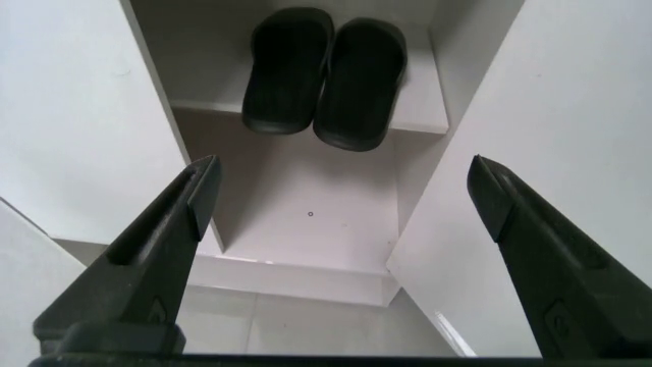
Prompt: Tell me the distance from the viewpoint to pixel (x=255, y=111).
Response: I'd estimate 33.9 cm.

